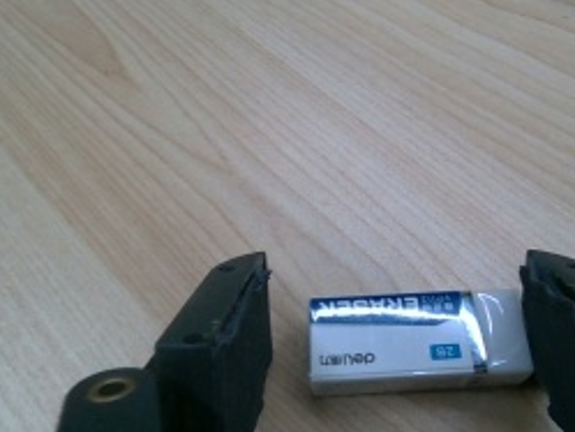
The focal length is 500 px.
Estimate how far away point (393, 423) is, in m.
0.10
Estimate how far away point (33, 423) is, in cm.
10.0
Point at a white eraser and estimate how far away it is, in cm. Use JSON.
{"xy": [421, 343], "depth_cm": 10.0}
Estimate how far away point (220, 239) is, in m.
0.12
